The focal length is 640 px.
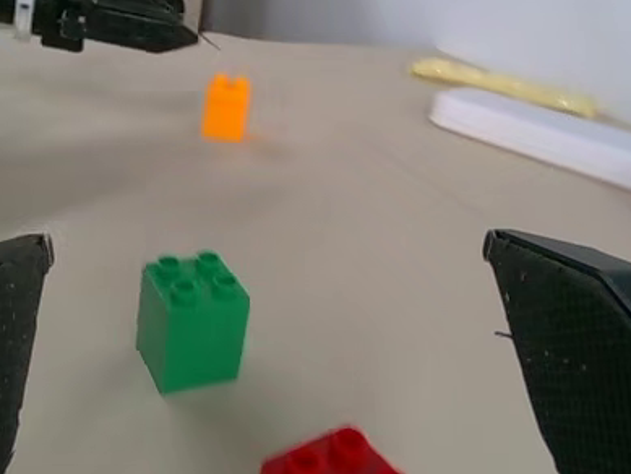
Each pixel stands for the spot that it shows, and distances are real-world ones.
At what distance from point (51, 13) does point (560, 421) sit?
386 mm

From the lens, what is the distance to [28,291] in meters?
0.09

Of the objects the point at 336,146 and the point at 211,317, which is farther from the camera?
the point at 336,146

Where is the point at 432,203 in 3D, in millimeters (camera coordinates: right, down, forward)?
(76, -23, 435)

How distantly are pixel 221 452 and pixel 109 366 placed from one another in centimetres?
5.7

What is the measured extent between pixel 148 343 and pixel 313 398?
0.07 metres

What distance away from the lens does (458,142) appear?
572mm

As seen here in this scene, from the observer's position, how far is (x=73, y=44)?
0.39m

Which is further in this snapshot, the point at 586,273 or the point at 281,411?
the point at 281,411

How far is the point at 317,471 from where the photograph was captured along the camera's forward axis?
159 mm

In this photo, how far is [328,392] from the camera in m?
0.25

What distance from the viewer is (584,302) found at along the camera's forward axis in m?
0.08

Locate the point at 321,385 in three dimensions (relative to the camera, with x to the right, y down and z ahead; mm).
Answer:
(2, 57, 250)

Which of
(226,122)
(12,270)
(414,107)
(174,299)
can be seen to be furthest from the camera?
(414,107)

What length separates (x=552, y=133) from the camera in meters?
0.56

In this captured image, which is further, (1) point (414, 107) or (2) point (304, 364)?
(1) point (414, 107)

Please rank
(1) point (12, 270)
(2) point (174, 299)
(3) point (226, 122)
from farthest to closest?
(3) point (226, 122)
(2) point (174, 299)
(1) point (12, 270)

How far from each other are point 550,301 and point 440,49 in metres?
0.93

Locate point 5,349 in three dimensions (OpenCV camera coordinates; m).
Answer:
(-0.040, 0.015, 0.080)

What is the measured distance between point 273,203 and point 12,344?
31.0 centimetres

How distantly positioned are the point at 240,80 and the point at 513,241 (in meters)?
0.39

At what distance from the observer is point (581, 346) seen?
8.2 centimetres

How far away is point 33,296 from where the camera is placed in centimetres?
9.0
